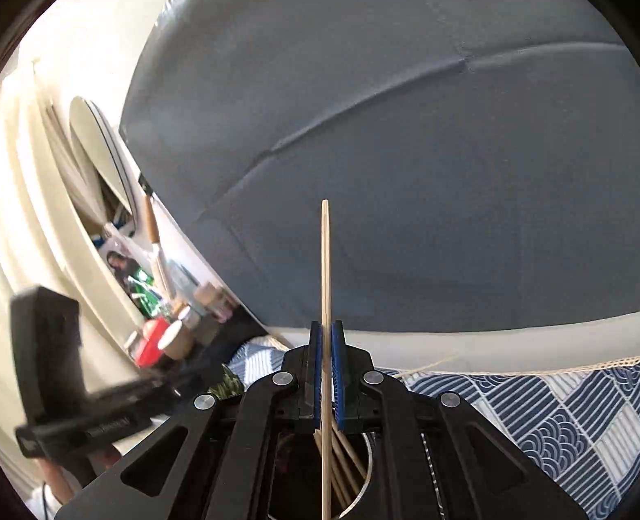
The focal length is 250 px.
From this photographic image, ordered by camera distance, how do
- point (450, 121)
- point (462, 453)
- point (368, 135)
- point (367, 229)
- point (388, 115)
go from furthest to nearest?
1. point (367, 229)
2. point (368, 135)
3. point (388, 115)
4. point (450, 121)
5. point (462, 453)

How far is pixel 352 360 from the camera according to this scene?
0.309 feet

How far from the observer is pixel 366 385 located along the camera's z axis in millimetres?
75

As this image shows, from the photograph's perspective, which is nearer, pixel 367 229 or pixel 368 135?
pixel 368 135

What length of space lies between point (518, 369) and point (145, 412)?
36.7cm

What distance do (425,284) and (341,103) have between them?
0.218 m

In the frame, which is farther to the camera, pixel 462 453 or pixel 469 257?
pixel 469 257

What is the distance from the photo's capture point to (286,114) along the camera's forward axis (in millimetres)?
218

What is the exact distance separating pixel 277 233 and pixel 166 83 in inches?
11.62

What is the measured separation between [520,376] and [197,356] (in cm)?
64.5

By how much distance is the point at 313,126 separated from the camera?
0.215m

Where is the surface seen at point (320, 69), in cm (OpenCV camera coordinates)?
(0.1, -16.5, 17.1)

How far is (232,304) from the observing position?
0.613 meters

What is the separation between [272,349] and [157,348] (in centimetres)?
33.9

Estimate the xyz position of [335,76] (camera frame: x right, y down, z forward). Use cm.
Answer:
(1.3, -15.6, 17.1)

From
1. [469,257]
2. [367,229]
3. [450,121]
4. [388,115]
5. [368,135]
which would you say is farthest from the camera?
[367,229]

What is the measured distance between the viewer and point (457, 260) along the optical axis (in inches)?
9.27

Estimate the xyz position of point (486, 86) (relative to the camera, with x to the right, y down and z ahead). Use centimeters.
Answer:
(12.0, -12.8, 11.9)

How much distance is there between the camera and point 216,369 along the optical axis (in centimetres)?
15.9

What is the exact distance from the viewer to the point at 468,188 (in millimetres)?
182

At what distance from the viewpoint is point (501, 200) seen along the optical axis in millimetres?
171

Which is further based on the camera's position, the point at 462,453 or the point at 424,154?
the point at 424,154

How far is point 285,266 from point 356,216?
0.559 feet
